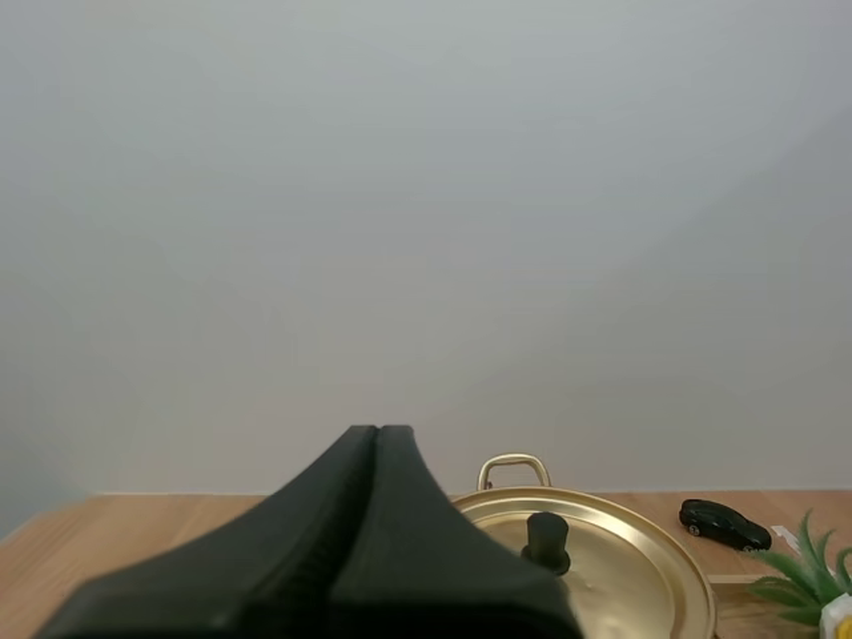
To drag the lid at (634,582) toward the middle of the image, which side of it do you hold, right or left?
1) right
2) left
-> 2
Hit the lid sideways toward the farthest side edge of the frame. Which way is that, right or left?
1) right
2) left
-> 2
